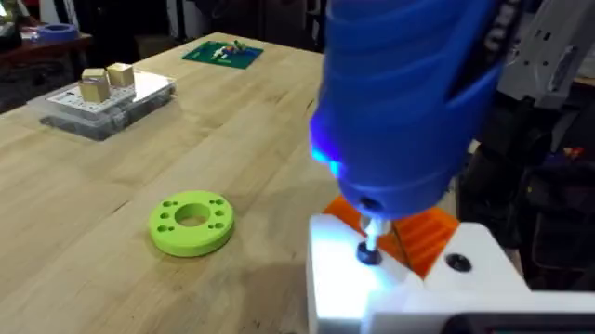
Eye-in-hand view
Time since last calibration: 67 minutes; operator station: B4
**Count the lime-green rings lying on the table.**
There is one lime-green ring on the table.

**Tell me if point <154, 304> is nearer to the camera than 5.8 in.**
No.

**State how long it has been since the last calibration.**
It has been 67 minutes since the last calibration.

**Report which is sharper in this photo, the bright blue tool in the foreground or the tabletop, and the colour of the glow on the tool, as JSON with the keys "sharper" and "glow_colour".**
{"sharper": "tabletop", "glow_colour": "blue"}

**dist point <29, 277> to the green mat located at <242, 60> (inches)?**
25.9 in.

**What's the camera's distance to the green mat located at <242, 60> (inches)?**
33.1 in.

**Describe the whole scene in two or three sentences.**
A blurry blue tool with a glowing light is held over a white and orange part on a light wooden table. A lime-green ring with holes lies to the left, and behind it are a clear plastic case with small wooden blocks on top and a green mat with small items on it. The background beyond the table is dark and cluttered.

